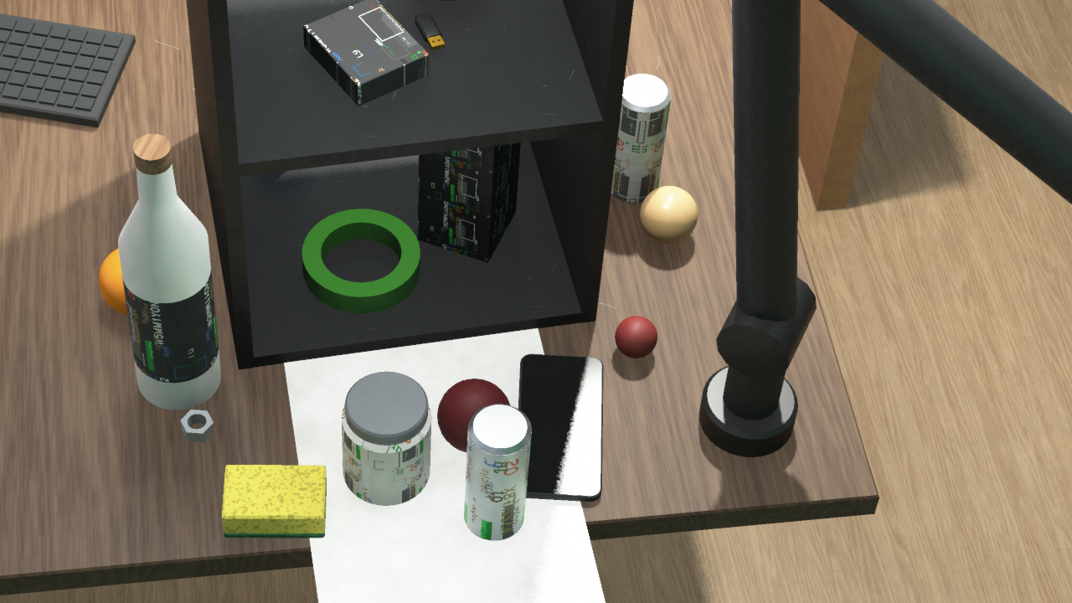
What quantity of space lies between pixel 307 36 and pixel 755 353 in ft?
1.548

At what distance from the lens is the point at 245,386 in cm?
194.1

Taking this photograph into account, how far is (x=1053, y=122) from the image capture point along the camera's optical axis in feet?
5.038

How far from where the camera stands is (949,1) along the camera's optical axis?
11.173 ft

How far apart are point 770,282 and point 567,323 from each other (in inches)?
11.63

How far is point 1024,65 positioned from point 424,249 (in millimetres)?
1578

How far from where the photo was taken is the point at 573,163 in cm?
194.9

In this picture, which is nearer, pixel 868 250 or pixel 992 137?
pixel 992 137

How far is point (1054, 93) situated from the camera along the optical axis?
10.759 feet

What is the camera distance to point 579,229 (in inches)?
77.09

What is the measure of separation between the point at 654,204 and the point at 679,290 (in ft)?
0.282

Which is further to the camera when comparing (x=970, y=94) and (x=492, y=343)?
(x=492, y=343)

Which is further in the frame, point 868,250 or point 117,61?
point 868,250

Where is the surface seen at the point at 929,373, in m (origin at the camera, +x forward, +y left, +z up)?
(2.903, -0.539, -0.099)

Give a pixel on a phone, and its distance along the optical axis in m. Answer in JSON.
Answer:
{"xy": [563, 425], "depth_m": 1.920}

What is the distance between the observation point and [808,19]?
3.051 metres

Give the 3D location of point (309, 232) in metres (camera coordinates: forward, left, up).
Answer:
(2.015, 0.215, 0.066)

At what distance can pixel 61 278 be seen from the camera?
2.012 metres
